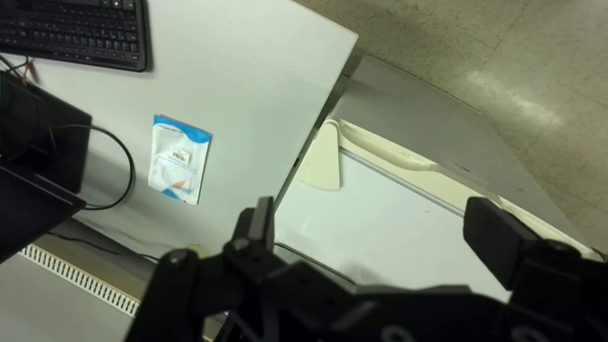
1. distance from camera to the packet at (178, 161)? Round it.
73cm
2. Estimate how far from the lens the point at (130, 271) is. Round it.
87cm
3. The packet at (178, 161) to the point at (394, 220), how far? Round it.
46cm
